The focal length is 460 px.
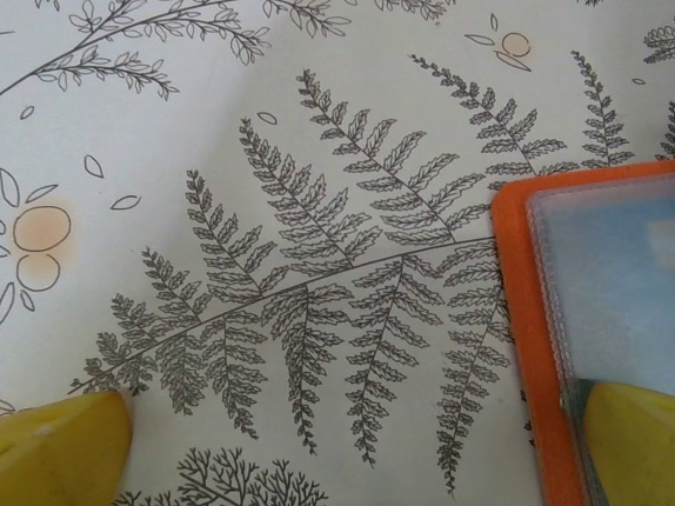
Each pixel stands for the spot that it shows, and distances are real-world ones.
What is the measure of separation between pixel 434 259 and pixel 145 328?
2.64 inches

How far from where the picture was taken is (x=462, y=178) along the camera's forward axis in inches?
4.36

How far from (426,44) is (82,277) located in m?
0.10

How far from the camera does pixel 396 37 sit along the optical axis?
0.386ft

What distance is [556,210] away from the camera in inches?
4.12

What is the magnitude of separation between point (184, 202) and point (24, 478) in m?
0.06

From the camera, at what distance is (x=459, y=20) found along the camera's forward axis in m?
0.12

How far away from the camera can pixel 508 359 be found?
0.337 feet

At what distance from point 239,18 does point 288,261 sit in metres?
0.07

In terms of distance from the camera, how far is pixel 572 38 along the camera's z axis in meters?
0.12

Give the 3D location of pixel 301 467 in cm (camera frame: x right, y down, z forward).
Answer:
(-0.8, 4.5, 9.8)

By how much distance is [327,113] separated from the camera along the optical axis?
11.3 centimetres

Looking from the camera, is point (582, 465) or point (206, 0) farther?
point (206, 0)

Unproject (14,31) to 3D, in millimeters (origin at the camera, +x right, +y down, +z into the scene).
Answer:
(-82, -56, 116)

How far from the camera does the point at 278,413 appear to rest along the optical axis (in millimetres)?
100

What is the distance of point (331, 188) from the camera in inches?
4.31

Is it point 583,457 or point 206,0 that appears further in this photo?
point 206,0

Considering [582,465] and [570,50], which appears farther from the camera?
[570,50]

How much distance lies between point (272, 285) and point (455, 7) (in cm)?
8.8

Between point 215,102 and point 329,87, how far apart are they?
2.9cm

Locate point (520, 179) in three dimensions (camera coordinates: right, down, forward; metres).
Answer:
(0.045, -0.018, 0.111)
